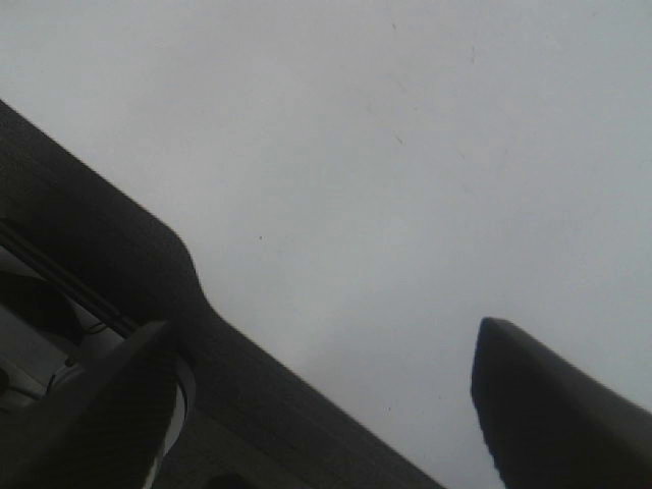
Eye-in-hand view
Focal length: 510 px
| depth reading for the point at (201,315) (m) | 1.082 |
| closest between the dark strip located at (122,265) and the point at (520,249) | point at (520,249) |
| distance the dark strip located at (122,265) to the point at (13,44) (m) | 0.808 |
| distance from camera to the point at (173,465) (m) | 1.065 |
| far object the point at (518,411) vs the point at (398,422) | point at (398,422) |
